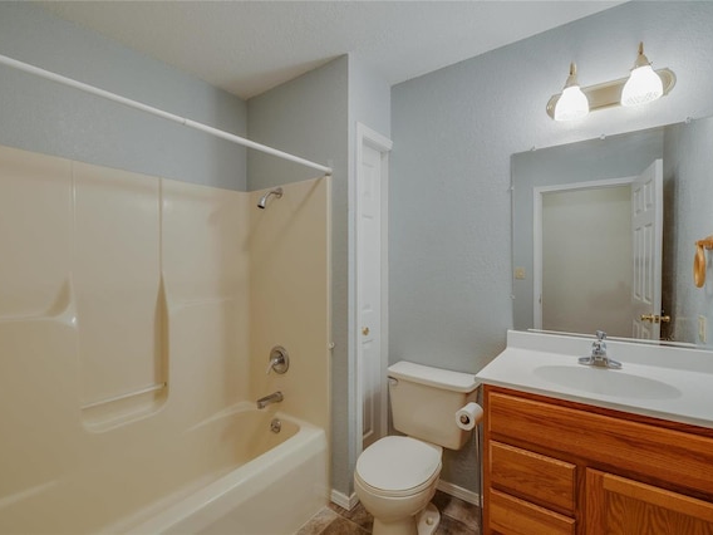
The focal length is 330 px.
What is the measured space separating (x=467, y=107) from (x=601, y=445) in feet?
5.50

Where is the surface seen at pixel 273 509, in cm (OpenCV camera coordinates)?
(-38, 110, 153)

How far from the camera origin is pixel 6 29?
145 cm

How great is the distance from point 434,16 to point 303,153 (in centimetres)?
96

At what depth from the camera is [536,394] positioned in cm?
118

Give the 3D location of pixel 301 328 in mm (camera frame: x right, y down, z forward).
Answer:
(-320, 361, 1982)

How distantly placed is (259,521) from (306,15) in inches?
89.6

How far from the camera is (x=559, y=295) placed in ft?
5.31

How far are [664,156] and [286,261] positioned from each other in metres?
1.91

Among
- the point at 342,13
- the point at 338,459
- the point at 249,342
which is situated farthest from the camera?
the point at 249,342

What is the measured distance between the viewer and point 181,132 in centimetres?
202

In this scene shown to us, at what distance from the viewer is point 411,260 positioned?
2.06 metres

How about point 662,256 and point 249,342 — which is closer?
point 662,256

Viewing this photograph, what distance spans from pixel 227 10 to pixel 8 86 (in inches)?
38.5

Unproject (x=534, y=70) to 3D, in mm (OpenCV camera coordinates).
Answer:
(894, -986, 1648)

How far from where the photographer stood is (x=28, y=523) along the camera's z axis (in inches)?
54.9

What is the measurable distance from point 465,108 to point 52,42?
2.03 metres

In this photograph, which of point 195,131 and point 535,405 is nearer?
point 535,405

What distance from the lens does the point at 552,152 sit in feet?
5.28

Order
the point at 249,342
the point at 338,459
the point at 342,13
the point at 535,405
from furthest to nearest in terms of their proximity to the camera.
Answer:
the point at 249,342
the point at 338,459
the point at 342,13
the point at 535,405

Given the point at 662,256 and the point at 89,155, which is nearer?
the point at 662,256

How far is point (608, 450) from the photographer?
3.42 feet

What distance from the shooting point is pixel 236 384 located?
2240 mm
